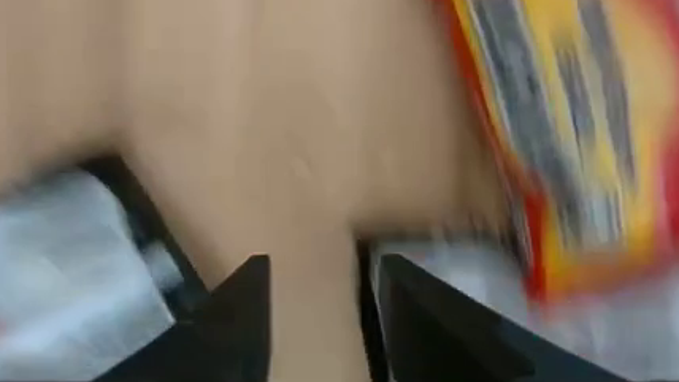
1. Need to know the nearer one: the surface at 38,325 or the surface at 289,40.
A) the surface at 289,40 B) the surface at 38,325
B) the surface at 38,325
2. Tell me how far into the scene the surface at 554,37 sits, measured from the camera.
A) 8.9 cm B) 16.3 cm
B) 16.3 cm
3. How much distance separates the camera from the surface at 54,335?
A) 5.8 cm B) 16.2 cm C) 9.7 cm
B) 16.2 cm
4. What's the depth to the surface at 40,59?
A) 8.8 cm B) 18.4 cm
B) 18.4 cm
